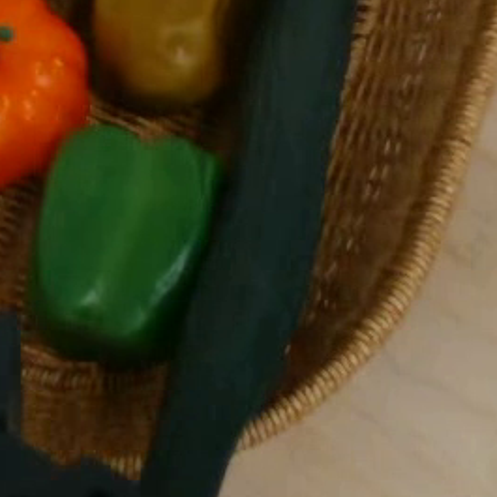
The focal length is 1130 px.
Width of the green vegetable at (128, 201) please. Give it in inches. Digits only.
2.1

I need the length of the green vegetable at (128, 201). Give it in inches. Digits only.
3.1

